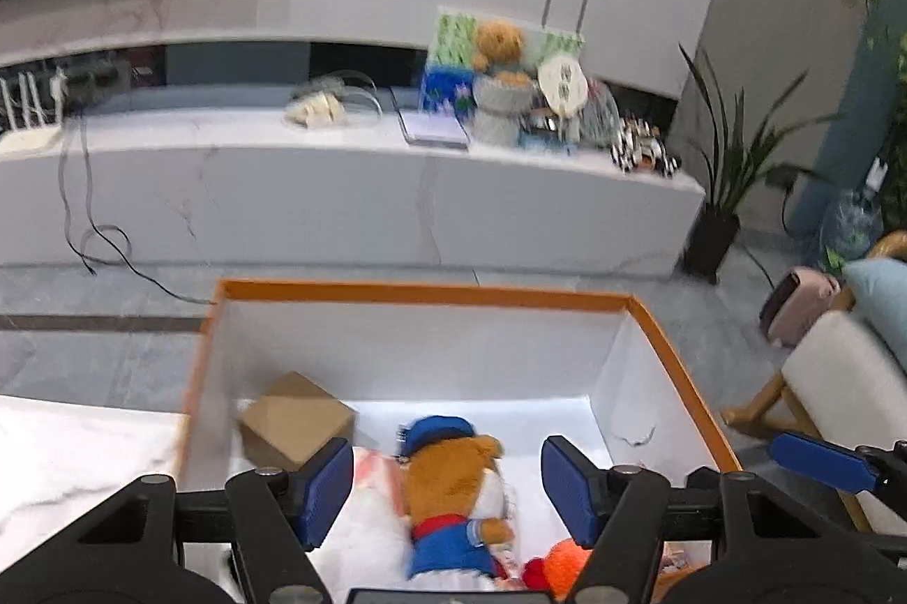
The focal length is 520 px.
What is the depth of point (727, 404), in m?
1.086
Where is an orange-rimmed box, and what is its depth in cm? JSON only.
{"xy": [532, 365], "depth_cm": 39.9}
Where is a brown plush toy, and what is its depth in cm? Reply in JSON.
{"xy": [455, 501], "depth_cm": 25.7}
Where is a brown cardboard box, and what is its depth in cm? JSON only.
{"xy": [296, 416], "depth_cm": 31.9}
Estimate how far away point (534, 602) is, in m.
0.060
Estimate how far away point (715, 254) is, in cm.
145.7
